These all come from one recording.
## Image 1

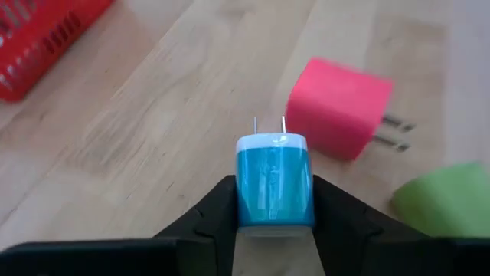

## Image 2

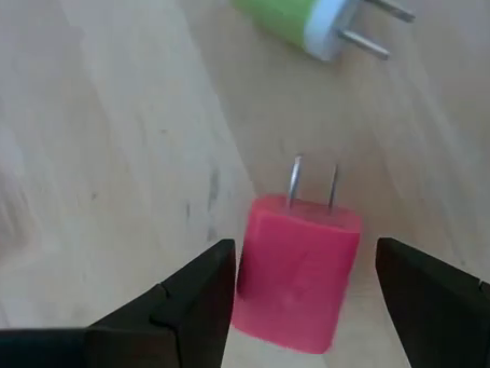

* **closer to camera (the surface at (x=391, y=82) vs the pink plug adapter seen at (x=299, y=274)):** The pink plug adapter seen at (x=299, y=274).
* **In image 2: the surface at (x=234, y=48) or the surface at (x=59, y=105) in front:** The surface at (x=234, y=48).
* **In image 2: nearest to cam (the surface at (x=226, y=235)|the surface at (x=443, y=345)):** The surface at (x=443, y=345).
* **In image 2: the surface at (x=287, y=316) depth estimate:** 9.1 cm.
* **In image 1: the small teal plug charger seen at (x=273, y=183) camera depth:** 8.7 cm.
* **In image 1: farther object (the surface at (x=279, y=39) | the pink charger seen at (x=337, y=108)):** The surface at (x=279, y=39).
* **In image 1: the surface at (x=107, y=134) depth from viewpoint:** 14.0 cm.
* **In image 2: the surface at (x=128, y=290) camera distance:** 15.8 cm.
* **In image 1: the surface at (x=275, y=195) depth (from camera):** 8.6 cm.
